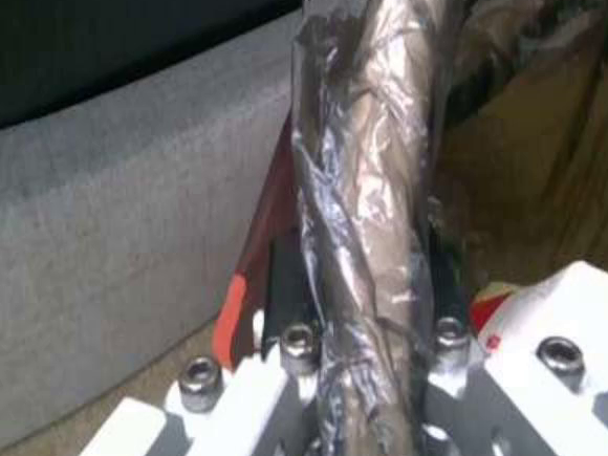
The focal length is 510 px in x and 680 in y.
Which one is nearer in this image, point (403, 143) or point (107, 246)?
point (403, 143)

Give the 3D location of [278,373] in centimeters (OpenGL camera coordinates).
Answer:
(-0.5, -2.0, -9.6)

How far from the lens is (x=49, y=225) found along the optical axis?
0.848 feet

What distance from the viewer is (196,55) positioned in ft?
0.92

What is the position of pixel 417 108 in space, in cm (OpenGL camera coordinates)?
(2.4, 1.9, -10.9)

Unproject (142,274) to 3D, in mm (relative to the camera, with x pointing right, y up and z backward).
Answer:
(-102, -21, -322)

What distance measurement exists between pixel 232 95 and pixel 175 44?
0.04 meters

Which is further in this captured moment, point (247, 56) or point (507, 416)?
point (247, 56)

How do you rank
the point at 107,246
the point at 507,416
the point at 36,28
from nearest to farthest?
the point at 507,416 → the point at 36,28 → the point at 107,246

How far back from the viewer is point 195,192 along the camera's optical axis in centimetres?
30.7

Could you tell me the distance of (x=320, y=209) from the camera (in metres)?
0.11

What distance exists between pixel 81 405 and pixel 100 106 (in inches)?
7.66

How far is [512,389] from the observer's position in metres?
0.08

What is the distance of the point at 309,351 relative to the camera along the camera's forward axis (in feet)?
0.34

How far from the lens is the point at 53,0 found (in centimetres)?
22.0

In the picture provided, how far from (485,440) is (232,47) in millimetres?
235

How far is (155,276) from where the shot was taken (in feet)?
1.09

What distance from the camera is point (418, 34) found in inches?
4.30

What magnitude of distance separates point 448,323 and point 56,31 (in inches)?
8.05

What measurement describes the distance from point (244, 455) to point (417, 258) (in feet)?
0.15

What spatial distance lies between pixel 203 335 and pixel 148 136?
0.608 ft

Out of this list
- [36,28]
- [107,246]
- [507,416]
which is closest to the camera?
[507,416]

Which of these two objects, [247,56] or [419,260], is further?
[247,56]
